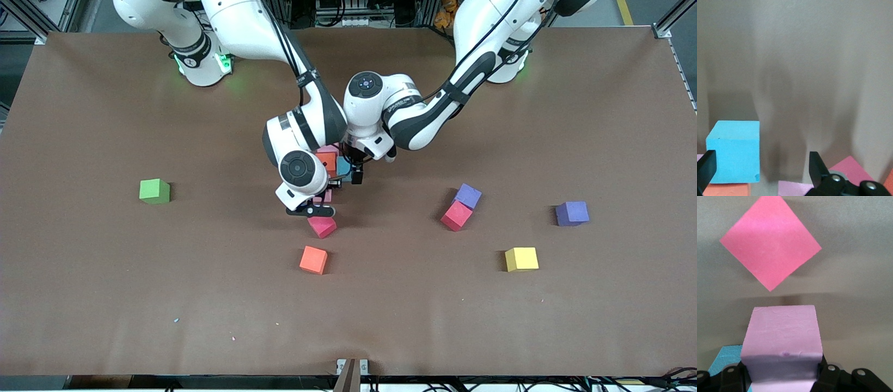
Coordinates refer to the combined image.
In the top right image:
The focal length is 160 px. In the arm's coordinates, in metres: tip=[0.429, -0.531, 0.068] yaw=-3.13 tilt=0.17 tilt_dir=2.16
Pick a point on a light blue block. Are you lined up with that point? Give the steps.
Light blue block: pixel (734, 148)
Where the gripper would land: (761, 130)
Error right in the image ≈ -0.031 m
Error up in the image ≈ 0.007 m (as if seen from straight overhead; perspective puts the point's pixel below the landing spot)
Image right, in the arm's axes = (cos(yaw), sin(yaw)) = (cos(-3.13), sin(-3.13)) = (-1.000, -0.012)
Image up, in the arm's axes = (-sin(yaw), cos(yaw)) = (0.012, -1.000)
Move = error right * image right + error up * image up = -0.031 * (-1.000, -0.012) + 0.007 * (0.012, -1.000) = (0.031, -0.007) m
Goal = tip + move = (0.429, -0.531) + (0.031, -0.007) = (0.460, -0.538) m
Distance to move = sqrt(0.031^2 + (-0.007)^2) = 0.032 m
Lined up (within 0.02 m)? 0.032 >= 0.02, so no
